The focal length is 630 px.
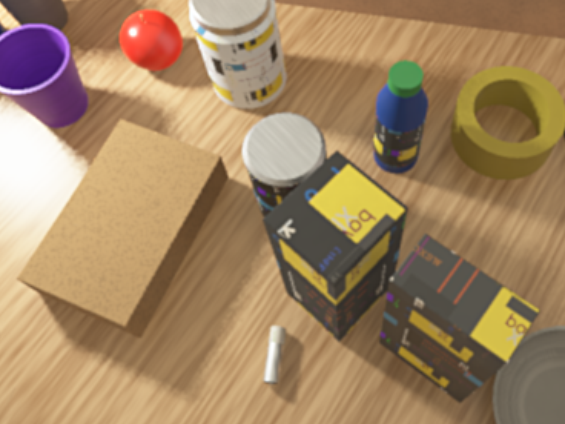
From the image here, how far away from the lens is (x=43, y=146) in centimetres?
71.0

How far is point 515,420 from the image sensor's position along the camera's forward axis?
53.6cm

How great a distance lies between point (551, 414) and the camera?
54.0 centimetres

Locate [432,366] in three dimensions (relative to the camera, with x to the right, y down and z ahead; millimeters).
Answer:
(124, 128, 517)

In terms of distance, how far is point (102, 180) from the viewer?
0.632 metres

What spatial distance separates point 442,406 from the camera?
1.825 ft

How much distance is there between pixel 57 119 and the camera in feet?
2.291

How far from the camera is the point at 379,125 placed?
0.588 metres

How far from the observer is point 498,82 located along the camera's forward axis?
25.00 inches

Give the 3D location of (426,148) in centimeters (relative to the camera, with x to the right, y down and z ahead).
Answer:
(15.4, -6.8, 66.2)

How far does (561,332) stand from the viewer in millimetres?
547
